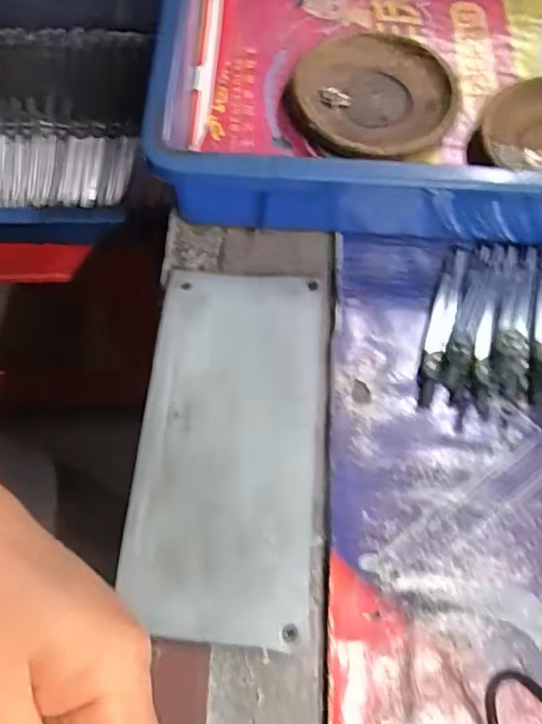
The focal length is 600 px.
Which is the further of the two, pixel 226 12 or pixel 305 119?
pixel 226 12

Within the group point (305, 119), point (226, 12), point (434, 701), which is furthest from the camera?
point (226, 12)

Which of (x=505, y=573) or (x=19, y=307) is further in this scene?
(x=19, y=307)

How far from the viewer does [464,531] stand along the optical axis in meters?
0.329

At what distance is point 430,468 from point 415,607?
0.235 ft

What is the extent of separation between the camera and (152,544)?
308 mm

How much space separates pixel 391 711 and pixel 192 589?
0.109 m

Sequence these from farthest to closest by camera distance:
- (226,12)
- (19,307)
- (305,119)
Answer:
(19,307) > (226,12) > (305,119)

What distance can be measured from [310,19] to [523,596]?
415 mm

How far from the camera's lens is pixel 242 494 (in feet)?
1.049

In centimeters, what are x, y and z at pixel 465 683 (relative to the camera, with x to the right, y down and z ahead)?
(9.3, 15.3, 30.3)

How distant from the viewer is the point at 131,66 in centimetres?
56.2

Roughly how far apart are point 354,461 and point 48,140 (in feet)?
1.285

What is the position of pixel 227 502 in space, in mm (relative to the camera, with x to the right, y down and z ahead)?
(-23, 72, 318)

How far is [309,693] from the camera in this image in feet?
0.979

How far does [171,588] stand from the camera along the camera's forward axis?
303 millimetres

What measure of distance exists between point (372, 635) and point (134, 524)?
0.130 meters

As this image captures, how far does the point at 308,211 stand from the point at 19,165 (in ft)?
1.015

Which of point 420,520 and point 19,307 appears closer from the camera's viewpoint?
point 420,520

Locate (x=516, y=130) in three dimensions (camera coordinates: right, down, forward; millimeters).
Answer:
(171, -162, 417)

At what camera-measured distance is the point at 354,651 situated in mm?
303

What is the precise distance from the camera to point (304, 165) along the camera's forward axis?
31.1cm

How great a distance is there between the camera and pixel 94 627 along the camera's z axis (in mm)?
182
